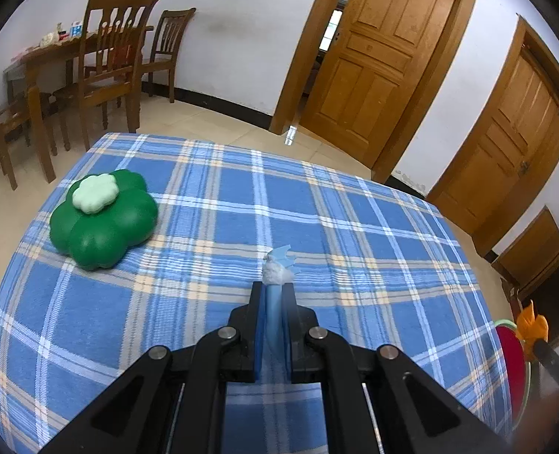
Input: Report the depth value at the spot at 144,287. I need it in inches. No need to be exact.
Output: 5 inches or so.
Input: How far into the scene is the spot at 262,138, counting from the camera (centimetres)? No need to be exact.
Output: About 158 centimetres.
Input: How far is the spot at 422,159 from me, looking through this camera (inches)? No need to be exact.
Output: 54 inches, roughly.
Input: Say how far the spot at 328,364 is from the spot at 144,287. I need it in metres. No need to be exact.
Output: Just about 0.12 metres.
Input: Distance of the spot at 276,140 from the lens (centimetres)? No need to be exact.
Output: Around 162 centimetres.
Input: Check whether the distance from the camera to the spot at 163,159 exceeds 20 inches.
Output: No.
